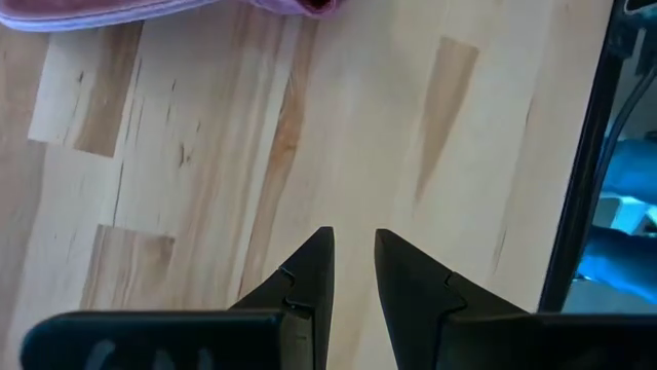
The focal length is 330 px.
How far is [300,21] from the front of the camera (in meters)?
0.214

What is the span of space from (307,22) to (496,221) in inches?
7.84

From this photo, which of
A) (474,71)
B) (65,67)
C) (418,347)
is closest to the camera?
(418,347)

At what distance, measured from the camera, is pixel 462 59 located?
0.238 m

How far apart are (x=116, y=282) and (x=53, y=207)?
0.188 feet

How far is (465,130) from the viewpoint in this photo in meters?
0.243

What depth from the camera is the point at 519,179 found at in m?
0.255

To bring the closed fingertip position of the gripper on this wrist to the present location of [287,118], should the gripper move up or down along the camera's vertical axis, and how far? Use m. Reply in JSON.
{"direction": "up", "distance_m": 0.064}

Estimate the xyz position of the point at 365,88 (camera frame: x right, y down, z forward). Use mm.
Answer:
(24, -67, 226)

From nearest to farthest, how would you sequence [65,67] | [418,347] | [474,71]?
[418,347] < [65,67] < [474,71]

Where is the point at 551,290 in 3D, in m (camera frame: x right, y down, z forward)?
(0.181, 0.084, 0.270)

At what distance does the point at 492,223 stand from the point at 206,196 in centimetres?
20.8

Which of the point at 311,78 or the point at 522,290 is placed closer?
the point at 311,78

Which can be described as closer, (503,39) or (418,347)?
(418,347)

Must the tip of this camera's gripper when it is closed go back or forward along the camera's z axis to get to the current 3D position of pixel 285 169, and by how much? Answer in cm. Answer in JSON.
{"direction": "forward", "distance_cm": 11.1}

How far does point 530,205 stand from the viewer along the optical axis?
259 mm

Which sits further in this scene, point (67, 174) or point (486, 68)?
point (486, 68)

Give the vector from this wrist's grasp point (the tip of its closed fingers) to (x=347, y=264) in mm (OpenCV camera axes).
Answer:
(2, 35, 125)

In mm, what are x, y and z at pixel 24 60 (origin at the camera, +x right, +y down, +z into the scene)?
(-173, -72, 186)

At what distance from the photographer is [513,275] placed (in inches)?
10.31

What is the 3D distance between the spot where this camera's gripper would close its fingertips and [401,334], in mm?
34

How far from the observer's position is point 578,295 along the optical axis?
0.912 ft

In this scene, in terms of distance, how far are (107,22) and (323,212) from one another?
0.160 meters

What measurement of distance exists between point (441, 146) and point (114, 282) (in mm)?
235

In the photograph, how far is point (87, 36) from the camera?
191 mm

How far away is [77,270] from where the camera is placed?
200 mm

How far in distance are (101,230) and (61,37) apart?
0.114m
